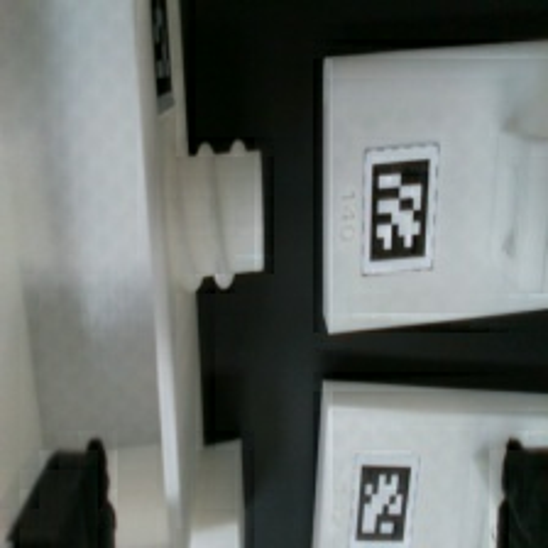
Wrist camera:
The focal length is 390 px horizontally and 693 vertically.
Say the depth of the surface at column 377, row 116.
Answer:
129 mm
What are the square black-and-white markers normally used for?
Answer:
They help a camera identify objects and work out their position and orientation.
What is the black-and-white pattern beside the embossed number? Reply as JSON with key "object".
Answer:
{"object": "fiducial marker"}
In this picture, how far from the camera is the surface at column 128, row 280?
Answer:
143 mm
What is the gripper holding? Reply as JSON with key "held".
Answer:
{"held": null}
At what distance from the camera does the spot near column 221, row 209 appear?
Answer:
104 mm
